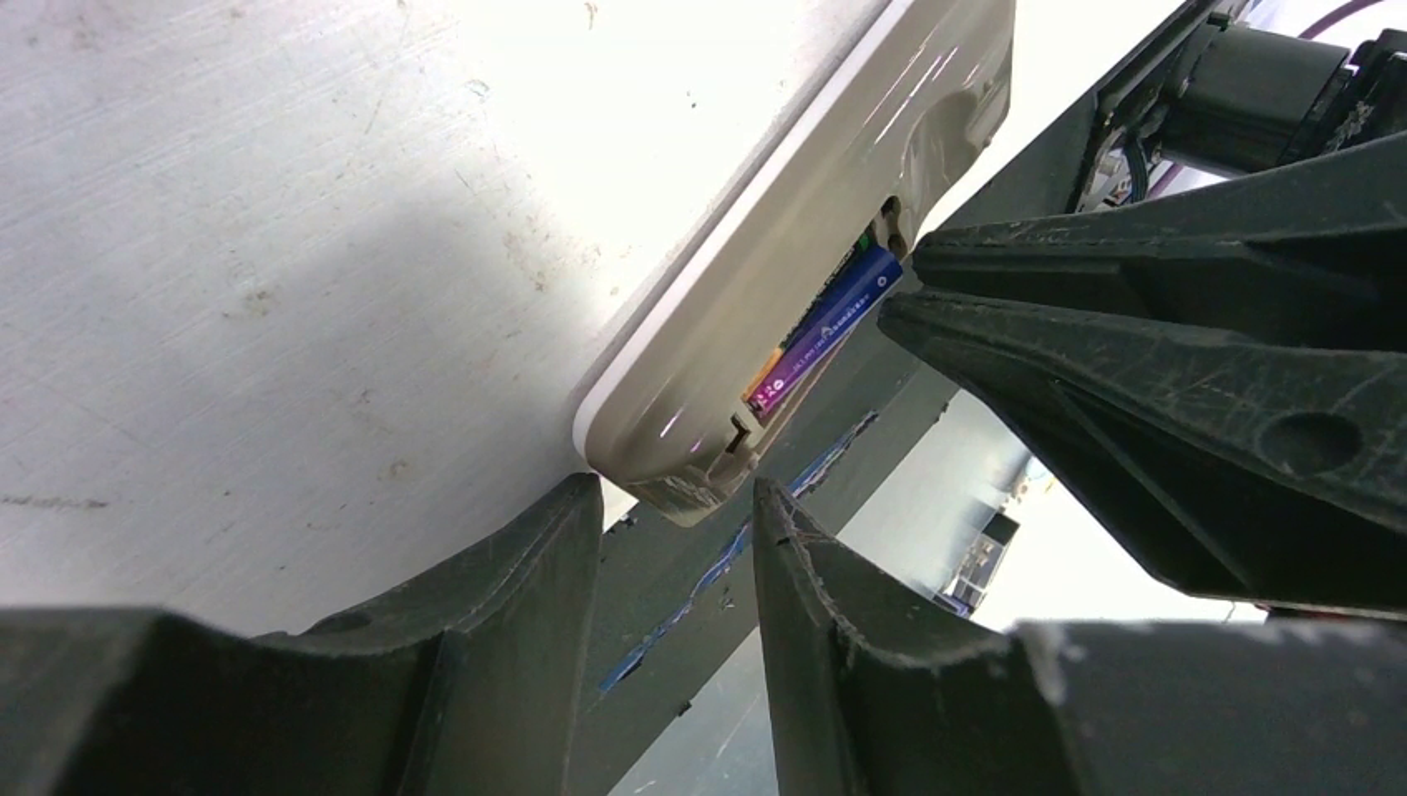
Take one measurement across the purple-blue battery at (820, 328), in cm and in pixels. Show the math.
Physical size ≈ 4.2 cm
Opposite edges: (750, 404), (891, 254)
Size in pixels = sqrt((891 - 750)^2 + (404 - 254)^2) = 206 px
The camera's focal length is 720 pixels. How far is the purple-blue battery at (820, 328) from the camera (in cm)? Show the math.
Distance from the camera = focal length * physical size / size in pixels = 720 * 4.2 / 206 = 14.7 cm
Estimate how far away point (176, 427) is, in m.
0.083
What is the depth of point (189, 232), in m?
0.074
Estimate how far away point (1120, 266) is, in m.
0.118
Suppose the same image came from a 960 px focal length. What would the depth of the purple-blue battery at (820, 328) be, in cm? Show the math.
Distance from the camera = focal length * physical size / size in pixels = 960 * 4.2 / 206 = 19.6 cm
